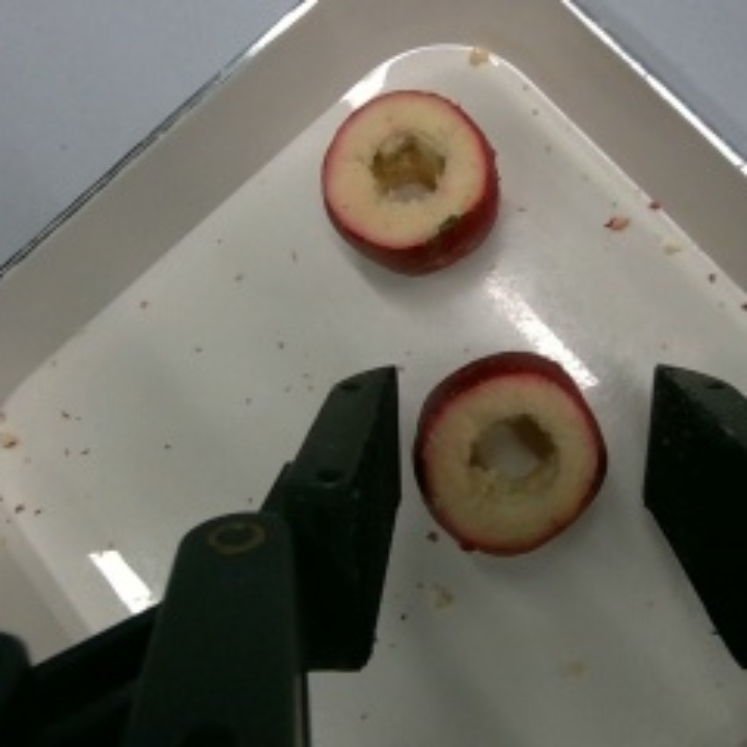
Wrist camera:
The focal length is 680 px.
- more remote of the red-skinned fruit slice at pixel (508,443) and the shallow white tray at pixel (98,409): shallow white tray
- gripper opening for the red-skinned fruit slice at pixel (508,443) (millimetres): 28
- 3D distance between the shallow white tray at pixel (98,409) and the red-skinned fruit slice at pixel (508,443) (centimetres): 8
